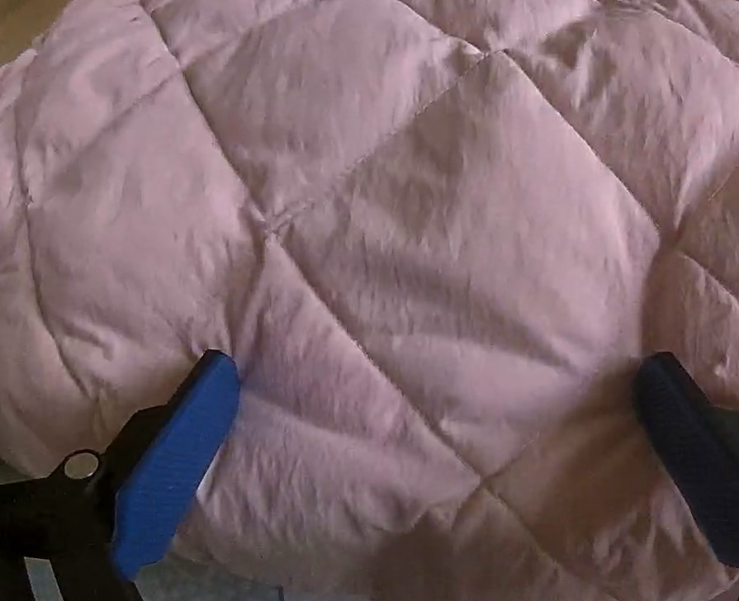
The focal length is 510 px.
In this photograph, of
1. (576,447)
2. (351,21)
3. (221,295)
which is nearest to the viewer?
(576,447)

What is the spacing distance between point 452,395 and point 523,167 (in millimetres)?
51

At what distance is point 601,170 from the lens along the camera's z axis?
0.10m

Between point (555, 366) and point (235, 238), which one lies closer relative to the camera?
point (555, 366)

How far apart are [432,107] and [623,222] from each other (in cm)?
5.4

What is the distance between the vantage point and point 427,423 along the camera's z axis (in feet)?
0.32

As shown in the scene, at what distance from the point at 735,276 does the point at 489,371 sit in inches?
2.28

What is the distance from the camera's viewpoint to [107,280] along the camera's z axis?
11.6cm

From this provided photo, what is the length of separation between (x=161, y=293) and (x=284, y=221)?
0.114 ft

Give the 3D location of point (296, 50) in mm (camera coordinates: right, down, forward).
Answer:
(-23, -71, 133)

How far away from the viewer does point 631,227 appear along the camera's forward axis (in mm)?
100

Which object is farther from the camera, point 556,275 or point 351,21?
point 351,21

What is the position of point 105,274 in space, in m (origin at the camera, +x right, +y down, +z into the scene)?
(-0.067, -0.004, 0.116)

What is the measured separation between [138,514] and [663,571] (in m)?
0.10

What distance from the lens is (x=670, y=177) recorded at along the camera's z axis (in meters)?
0.10

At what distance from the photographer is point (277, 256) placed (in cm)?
11.2

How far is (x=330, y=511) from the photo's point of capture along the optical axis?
0.10 meters

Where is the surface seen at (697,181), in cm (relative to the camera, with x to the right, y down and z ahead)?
(7.7, -2.6, 9.9)

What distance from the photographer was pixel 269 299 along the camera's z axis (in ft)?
0.36

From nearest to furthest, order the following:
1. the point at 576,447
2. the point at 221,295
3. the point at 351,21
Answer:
the point at 576,447 < the point at 221,295 < the point at 351,21

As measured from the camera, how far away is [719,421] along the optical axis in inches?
2.77

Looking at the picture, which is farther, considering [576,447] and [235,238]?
[235,238]

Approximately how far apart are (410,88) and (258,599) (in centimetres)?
15.8
